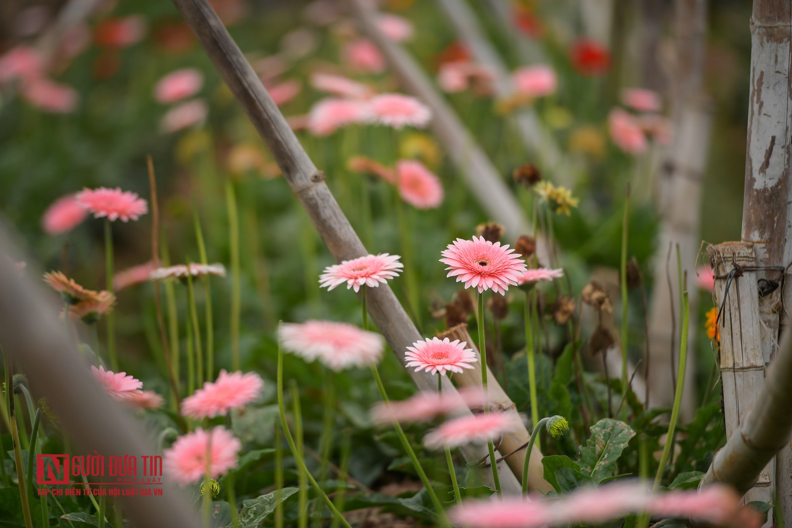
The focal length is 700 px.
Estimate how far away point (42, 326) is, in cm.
54.0
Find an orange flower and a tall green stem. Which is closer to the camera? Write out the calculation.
Orange flower: pixel (70, 288), depth ≈ 79.1 cm
Tall green stem: pixel (484, 389), depth ≈ 70.2 cm
Comparison: 70.2 < 79.1
Closer: tall green stem
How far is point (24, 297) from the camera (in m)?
0.541
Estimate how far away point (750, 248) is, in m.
0.705
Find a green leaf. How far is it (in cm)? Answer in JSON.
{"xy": [604, 448], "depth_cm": 78.6}
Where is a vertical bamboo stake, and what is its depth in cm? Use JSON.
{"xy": [740, 344], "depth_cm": 70.3}
